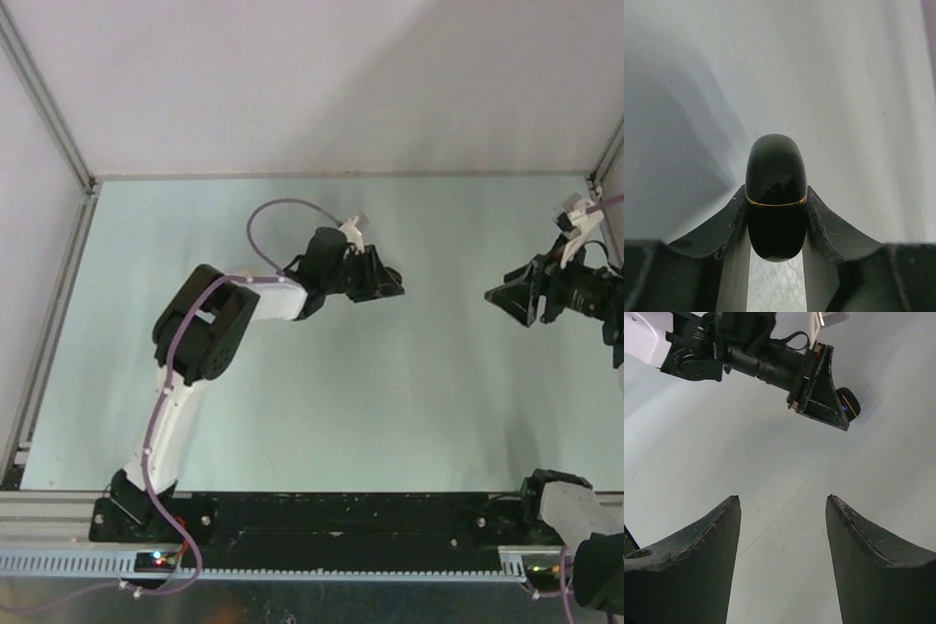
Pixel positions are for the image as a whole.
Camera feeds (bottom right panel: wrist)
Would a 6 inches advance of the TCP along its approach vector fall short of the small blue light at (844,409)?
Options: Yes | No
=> Yes
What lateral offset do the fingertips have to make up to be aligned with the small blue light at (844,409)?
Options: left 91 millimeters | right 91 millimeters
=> right 91 millimeters
